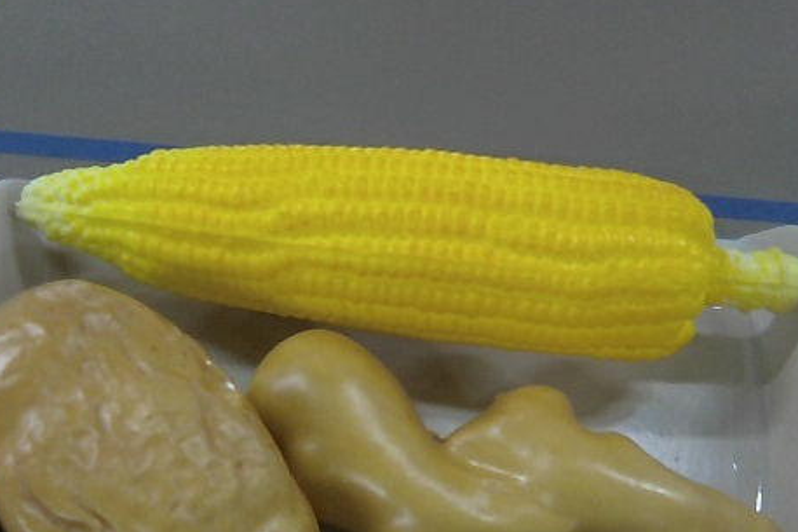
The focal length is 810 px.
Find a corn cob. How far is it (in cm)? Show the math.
Pixel: (436, 245)
Edges: (402, 334), (422, 150)
Size in the image = sqrt((422 - 402)**2 + (334 - 150)**2) = 185 px
Actual size ~ 4.5 cm
Depth = focal length * actual size / size in the image = 810 * 4.5 / 185 = 19.7 cm
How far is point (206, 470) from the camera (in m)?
0.15
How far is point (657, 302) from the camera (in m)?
0.20
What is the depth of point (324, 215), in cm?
18.9
